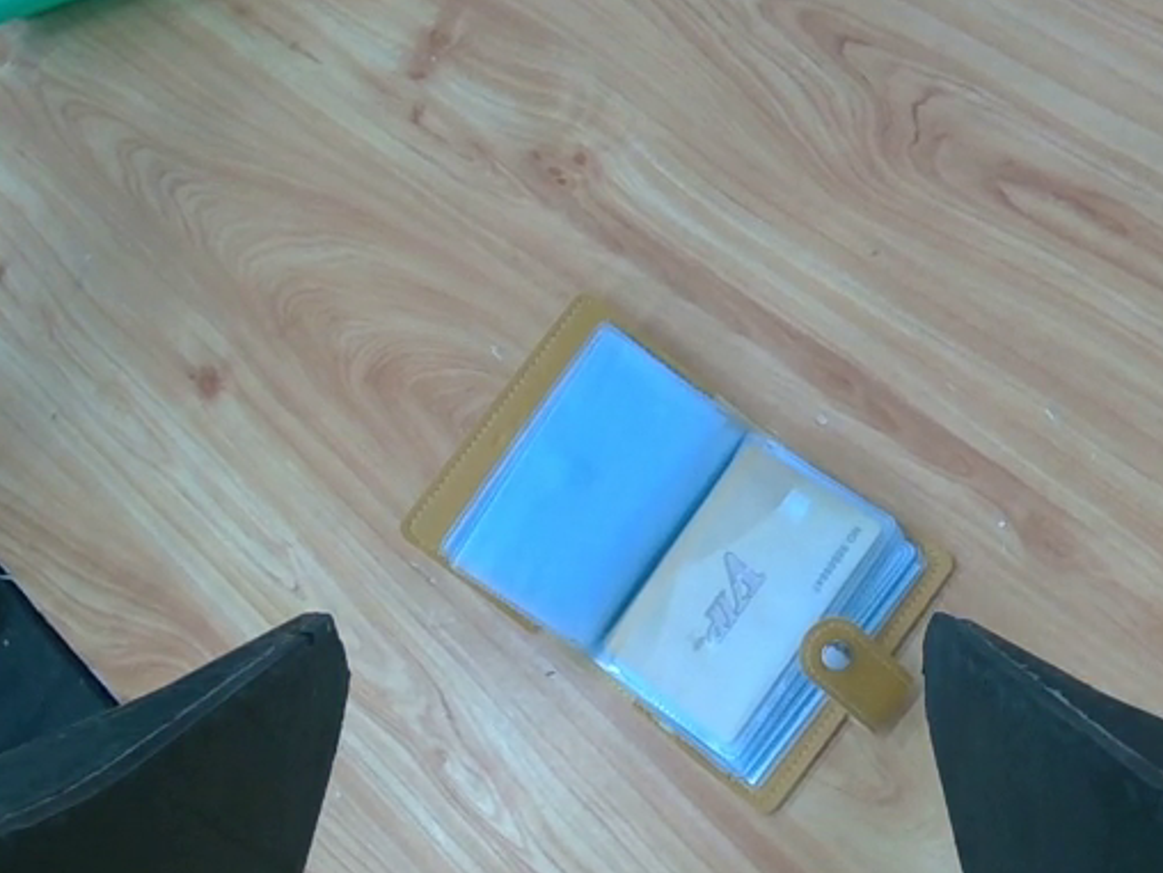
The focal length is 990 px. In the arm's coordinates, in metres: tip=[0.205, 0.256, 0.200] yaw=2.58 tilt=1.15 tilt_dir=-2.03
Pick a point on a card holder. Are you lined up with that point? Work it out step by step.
Card holder: at (660, 539)
Spot straight below the gripper: (738, 717)
Gap right in the picture ≈ -0.025 m
Gap up in the picture ≈ 0.060 m
Picture right, in the arm's axes = (cos(yaw), sin(yaw)) = (cos(2.58), sin(2.58)) = (-0.846, 0.533)
Picture up, in the arm's axes = (-sin(yaw), cos(yaw)) = (-0.533, -0.846)
Move = gap right · picture right + gap up · picture up = -0.025 · (-0.846, 0.533) + 0.060 · (-0.533, -0.846) = (-0.011, -0.064) m
New position = tip + move = (0.205, 0.256) + (-0.011, -0.064) = (0.194, 0.192) m
Distance to move = √((-0.011)² + (-0.064)²) = 0.065 m
Lined up (within 0.02 m)? 0.065 ≥ 0.02, so no
